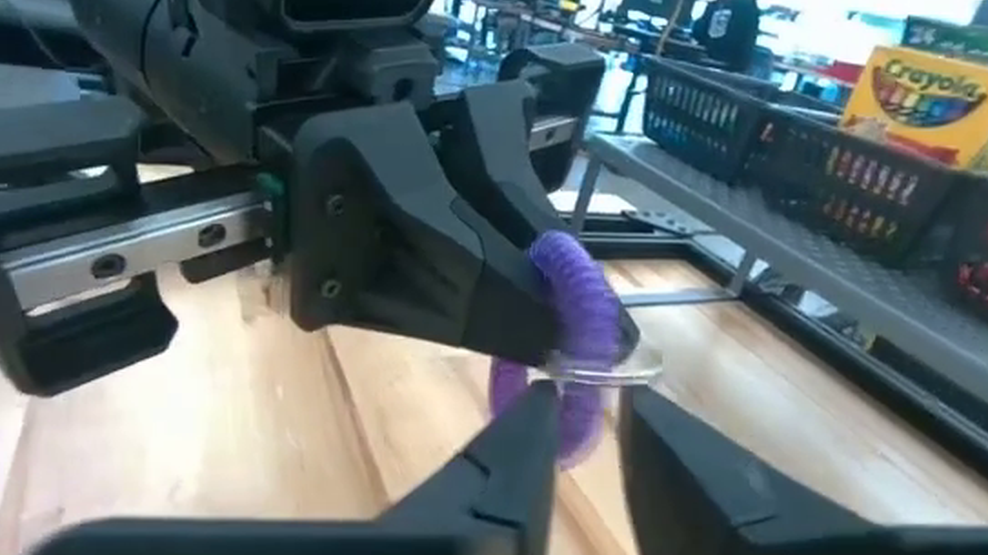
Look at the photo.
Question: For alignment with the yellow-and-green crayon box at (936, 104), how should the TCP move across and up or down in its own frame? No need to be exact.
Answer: It's 19cm right and 5cm up in the gripper's frame.

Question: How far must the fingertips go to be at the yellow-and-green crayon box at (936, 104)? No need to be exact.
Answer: Something like 30cm.

